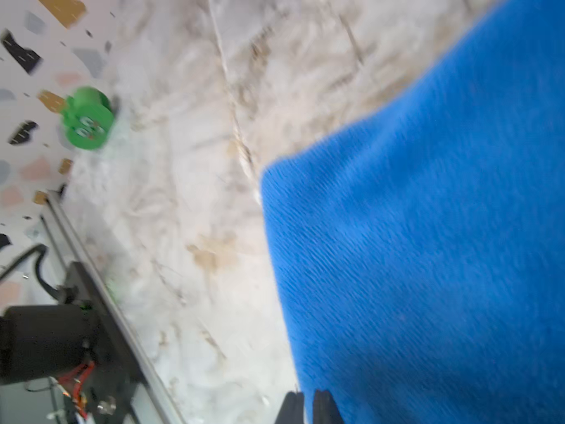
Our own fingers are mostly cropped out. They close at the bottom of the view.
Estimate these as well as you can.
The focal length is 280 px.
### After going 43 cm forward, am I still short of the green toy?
Nope.

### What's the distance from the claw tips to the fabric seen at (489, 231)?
8.3 cm.

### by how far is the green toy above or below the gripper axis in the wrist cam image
Up: 6.8 cm.

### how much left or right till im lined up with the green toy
Left: 26.2 cm.

